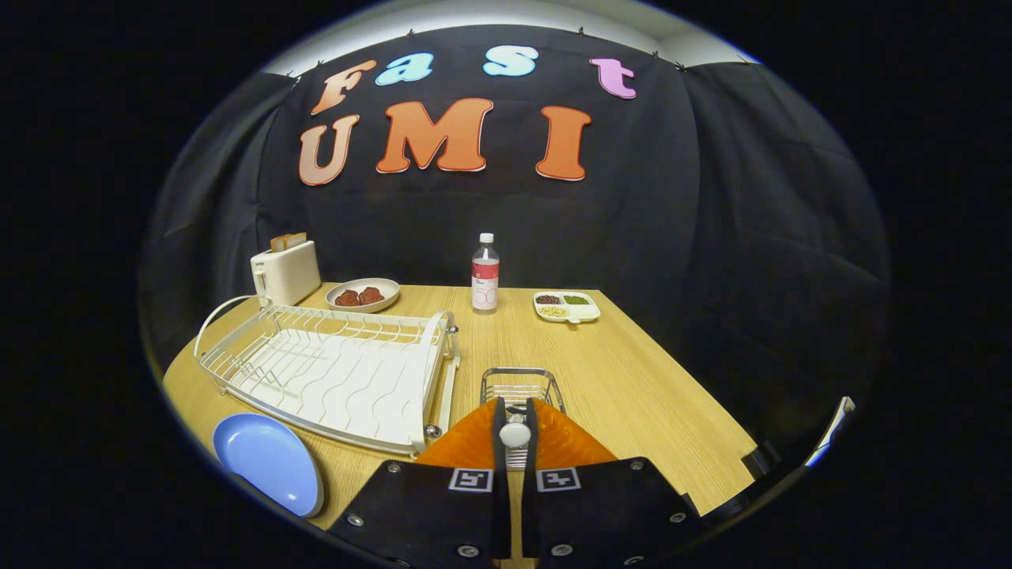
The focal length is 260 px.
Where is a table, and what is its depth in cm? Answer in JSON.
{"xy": [632, 379], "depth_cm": 34.9}
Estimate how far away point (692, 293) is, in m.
0.722
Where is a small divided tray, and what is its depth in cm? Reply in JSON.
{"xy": [567, 306], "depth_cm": 57.2}
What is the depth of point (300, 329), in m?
0.374
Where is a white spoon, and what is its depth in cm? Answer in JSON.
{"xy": [515, 434], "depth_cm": 9.9}
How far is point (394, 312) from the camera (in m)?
0.514
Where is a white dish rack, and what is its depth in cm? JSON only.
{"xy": [332, 372], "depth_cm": 28.8}
